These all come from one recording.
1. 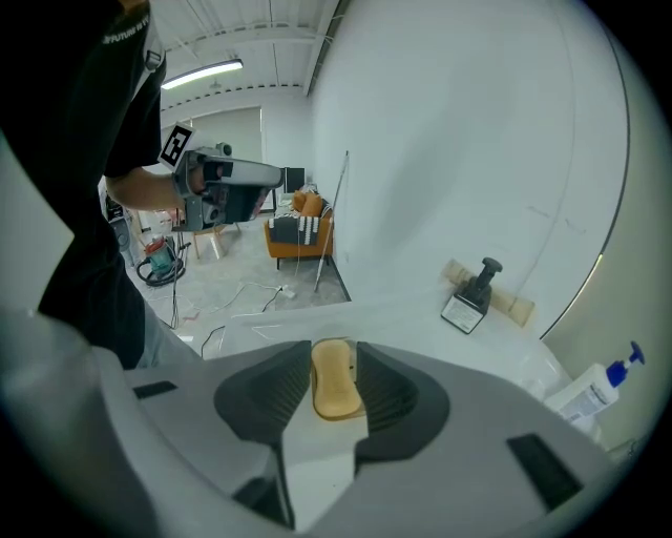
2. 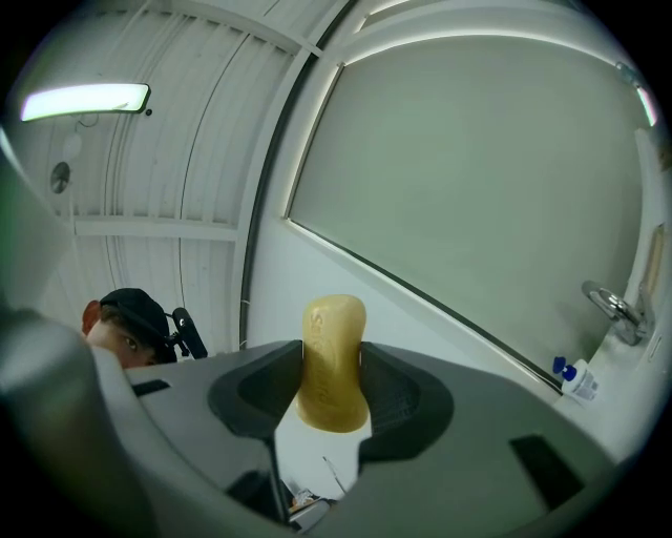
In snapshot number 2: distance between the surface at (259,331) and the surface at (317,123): 179.9 centimetres
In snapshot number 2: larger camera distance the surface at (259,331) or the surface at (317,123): the surface at (259,331)
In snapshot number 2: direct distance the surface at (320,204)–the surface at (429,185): 61.8 centimetres
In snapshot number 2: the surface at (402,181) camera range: 57.2 centimetres
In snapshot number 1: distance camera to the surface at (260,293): 133.8 centimetres
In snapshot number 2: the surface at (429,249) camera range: 51.4 centimetres
